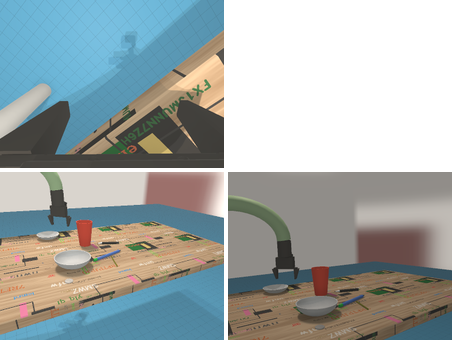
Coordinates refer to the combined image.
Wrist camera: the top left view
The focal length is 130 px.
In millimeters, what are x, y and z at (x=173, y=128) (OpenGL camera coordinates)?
(65, -47, -140)

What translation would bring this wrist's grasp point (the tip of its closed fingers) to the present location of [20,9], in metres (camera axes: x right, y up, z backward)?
(-0.458, 0.382, -0.535)

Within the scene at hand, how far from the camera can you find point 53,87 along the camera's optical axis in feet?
2.571

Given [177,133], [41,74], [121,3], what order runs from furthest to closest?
[41,74] > [121,3] > [177,133]

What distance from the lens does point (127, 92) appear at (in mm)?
798

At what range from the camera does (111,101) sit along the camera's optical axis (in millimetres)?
817

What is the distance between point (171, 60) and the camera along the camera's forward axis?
72.8cm

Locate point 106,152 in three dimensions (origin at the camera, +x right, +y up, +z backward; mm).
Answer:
(-6, -80, -152)

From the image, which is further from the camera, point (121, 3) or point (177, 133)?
point (121, 3)

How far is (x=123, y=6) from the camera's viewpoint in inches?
24.99

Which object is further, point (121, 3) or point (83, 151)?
point (121, 3)

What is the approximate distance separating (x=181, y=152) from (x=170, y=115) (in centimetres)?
5.4

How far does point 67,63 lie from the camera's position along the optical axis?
73.4 centimetres

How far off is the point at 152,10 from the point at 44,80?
70.2 cm

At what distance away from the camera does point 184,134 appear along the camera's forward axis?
0.469 ft

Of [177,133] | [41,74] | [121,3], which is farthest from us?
[41,74]

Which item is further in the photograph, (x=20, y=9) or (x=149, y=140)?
(x=20, y=9)

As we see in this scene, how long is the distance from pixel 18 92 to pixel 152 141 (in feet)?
2.919

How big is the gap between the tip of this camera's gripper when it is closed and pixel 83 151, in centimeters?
9.3

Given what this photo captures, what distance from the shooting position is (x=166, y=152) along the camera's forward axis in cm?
15.2

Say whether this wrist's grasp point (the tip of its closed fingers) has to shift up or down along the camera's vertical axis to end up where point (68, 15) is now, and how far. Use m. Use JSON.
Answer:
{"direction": "up", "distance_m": 0.359}

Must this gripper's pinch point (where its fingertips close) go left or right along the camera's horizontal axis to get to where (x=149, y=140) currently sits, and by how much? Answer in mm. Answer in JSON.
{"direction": "right", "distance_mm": 32}

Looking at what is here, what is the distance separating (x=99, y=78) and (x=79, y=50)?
0.193 meters

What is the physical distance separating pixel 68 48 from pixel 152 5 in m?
0.479

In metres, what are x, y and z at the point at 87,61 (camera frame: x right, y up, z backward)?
(-0.133, 0.126, -0.729)

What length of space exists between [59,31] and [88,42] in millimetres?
159

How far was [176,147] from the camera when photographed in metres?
0.149
